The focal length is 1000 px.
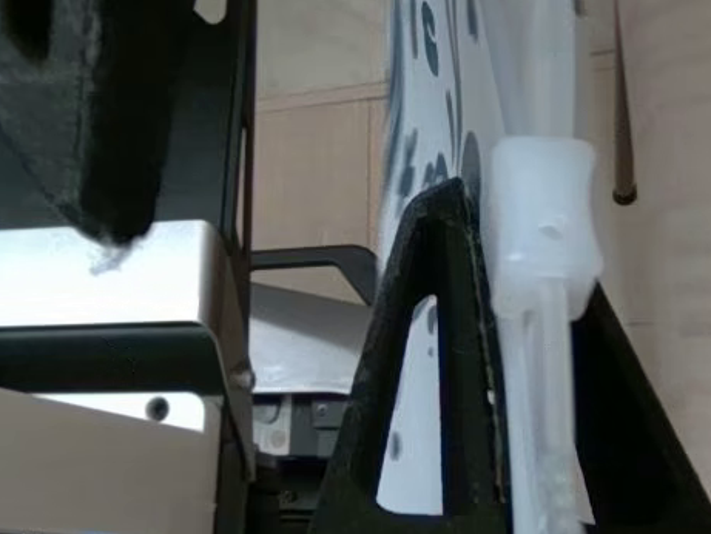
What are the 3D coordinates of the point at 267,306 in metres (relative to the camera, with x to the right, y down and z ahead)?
(-0.077, 0.034, 0.873)

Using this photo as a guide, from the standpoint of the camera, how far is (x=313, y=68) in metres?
1.241

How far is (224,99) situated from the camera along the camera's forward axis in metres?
0.512

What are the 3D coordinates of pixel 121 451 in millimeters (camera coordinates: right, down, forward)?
(-90, 70, 384)

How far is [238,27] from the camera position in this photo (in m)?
0.526

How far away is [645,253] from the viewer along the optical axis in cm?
28.6

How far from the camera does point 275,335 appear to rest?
0.852 meters

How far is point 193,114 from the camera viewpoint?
50.9 cm

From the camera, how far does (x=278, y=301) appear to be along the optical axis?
87.7cm

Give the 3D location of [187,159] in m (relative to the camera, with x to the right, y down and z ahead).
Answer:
(-0.084, -0.054, 0.501)

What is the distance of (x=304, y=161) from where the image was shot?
1208 mm

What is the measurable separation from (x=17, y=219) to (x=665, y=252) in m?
0.352

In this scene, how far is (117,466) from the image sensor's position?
0.381 metres
